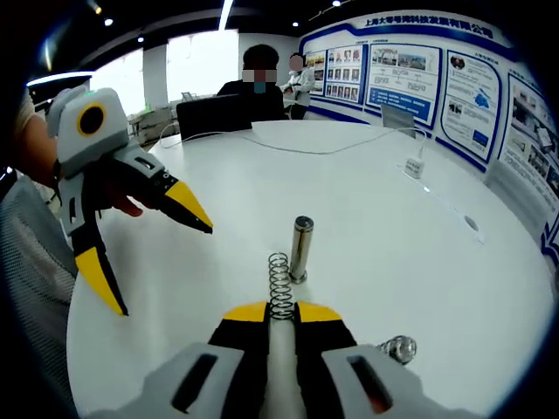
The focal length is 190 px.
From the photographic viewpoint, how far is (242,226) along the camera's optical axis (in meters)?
0.185

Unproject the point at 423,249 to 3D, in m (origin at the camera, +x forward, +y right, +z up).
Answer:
(0.162, 0.159, -0.037)

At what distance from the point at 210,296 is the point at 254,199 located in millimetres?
131

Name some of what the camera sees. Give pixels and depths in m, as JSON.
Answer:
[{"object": "spring", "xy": [279, 281], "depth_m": 0.137}]

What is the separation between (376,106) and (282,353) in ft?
9.397

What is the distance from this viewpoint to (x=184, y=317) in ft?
0.349

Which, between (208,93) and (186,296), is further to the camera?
(208,93)

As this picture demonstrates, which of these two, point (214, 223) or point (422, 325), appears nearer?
point (422, 325)

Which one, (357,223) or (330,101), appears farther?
(330,101)

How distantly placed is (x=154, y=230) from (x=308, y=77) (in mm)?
2443

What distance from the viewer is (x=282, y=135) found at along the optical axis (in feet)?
1.519

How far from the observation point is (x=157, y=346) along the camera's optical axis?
8.2cm

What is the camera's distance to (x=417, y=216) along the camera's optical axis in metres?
0.208

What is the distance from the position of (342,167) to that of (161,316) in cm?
33.6

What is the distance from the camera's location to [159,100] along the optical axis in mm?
2959

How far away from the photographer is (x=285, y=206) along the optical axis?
214 millimetres

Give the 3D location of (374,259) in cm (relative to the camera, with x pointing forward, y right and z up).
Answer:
(15.4, 8.5, -4.1)

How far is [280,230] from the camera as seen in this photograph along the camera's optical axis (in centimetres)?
18.4
